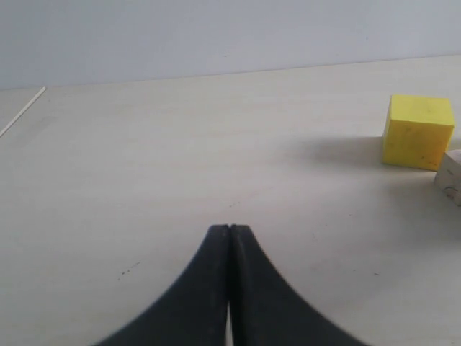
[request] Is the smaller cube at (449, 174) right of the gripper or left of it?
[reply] right
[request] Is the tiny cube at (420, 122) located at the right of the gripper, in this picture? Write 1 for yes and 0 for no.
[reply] 1
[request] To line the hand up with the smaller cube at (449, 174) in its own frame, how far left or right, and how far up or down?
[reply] 0.216 m to the right; 0.069 m down
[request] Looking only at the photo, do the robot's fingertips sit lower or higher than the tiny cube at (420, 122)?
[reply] lower
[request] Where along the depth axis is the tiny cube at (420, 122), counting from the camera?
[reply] 0.367 m
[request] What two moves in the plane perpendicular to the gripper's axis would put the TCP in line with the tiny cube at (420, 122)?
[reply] 0.194 m to the right; 0.024 m down
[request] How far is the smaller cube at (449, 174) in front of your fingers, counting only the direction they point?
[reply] 0.225 m
